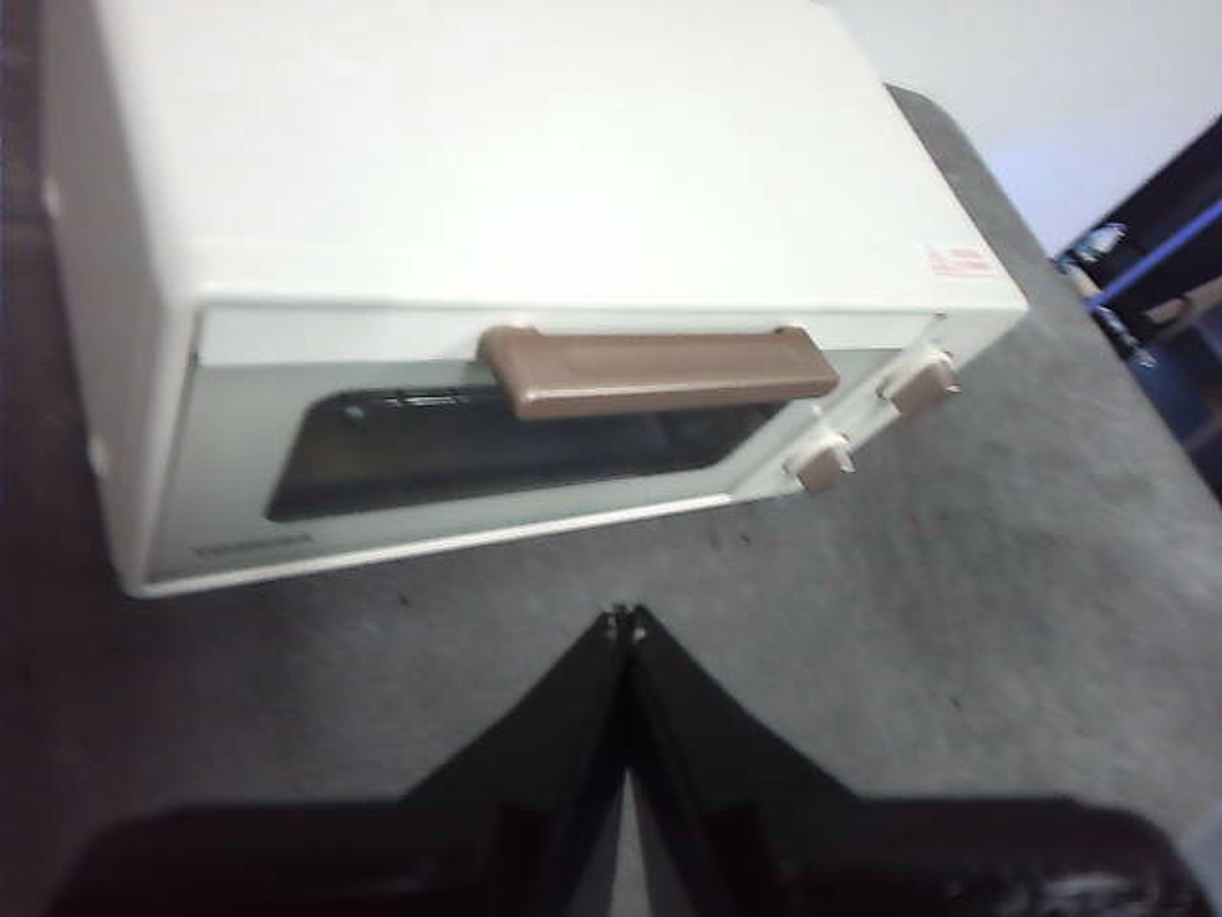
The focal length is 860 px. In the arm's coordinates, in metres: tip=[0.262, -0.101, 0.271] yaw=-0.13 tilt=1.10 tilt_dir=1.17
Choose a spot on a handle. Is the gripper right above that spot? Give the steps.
Handle: at (554, 377)
Where the gripper would land: below the image
Offset right in the image ≈ 0.009 m
Offset up in the image ≈ 0.111 m
Image right, in the arm's axes = (cos(yaw), sin(yaw)) = (cos(-0.13), sin(-0.13)) = (0.992, -0.130)
Image up, in the arm's axes = (-sin(yaw), cos(yaw)) = (0.130, 0.992)
Move = offset right × image right + offset up × image up = 0.009 × (0.992, -0.130) + 0.111 × (0.130, 0.992) = (0.023, 0.109) m
Target = tip + move = (0.262, -0.101) + (0.023, 0.109) = (0.285, 0.008) m
Distance to move = √(0.023² + 0.109²) = 0.111 m
Lined up (within 0.02 m)? 0.111 ≥ 0.02, so no
